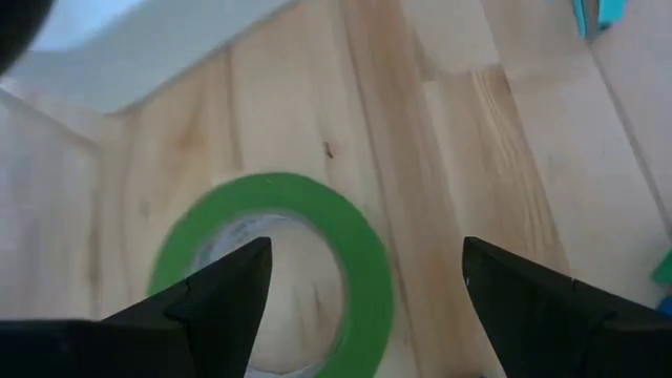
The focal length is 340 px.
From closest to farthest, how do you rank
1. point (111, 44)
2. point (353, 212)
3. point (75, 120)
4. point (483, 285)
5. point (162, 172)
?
point (483, 285) < point (353, 212) < point (111, 44) < point (162, 172) < point (75, 120)

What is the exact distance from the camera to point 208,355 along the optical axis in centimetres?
6.5

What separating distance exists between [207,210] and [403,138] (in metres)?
0.109

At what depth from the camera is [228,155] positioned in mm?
203

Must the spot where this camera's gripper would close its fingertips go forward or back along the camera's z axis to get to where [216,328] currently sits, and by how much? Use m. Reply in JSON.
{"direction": "back", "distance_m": 0.042}

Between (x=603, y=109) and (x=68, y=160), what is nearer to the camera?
(x=603, y=109)

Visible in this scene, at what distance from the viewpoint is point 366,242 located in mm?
151

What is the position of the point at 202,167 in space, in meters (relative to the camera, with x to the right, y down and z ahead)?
(-0.082, -0.015, 0.205)

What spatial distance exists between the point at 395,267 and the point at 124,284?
0.512 feet

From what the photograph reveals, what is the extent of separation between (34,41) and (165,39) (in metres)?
0.059

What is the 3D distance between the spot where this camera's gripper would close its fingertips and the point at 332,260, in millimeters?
70

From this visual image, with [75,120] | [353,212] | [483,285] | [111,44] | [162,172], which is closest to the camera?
[483,285]

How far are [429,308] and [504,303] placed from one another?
0.273ft

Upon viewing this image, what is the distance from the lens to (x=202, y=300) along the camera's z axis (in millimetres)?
64

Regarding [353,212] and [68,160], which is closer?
[353,212]

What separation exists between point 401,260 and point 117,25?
18.9 cm

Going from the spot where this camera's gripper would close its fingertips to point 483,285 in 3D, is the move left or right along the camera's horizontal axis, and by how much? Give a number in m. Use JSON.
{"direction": "right", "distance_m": 0.030}

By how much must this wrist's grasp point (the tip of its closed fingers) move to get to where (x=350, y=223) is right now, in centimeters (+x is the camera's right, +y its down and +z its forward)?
(-0.5, -0.5, 4.5)

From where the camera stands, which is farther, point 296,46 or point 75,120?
point 75,120

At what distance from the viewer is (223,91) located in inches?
8.46

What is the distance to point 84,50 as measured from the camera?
6.91 inches

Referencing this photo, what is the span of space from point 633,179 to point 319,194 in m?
0.148

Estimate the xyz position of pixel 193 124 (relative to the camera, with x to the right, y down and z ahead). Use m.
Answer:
(-0.091, -0.043, 0.213)

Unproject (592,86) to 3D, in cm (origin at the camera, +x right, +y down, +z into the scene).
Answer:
(13.0, -5.4, 17.2)

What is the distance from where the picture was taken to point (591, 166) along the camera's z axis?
0.163 m

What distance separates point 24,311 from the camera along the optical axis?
0.204 metres

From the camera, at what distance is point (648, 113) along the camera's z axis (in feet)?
0.537
